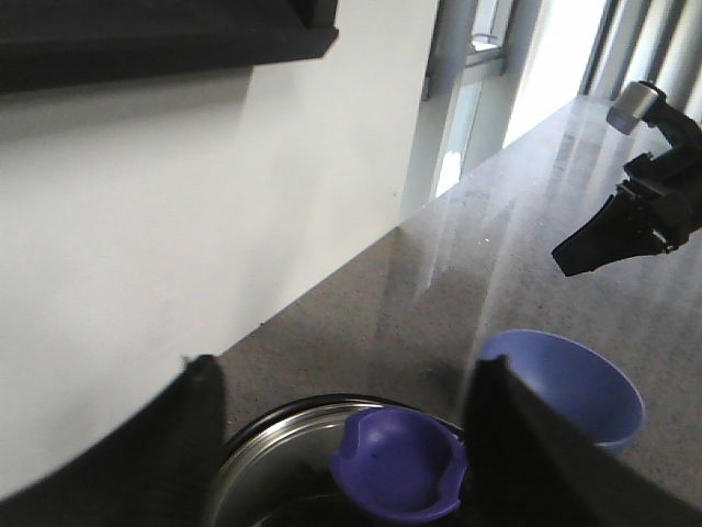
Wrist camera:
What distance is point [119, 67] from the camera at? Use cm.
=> 26.6 centimetres
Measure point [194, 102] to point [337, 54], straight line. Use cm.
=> 19.8 centimetres
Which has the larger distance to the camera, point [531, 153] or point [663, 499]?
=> point [531, 153]
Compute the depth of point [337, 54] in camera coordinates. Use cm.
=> 55.0 centimetres
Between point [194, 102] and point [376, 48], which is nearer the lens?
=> point [194, 102]
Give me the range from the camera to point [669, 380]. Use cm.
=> 62.8 centimetres
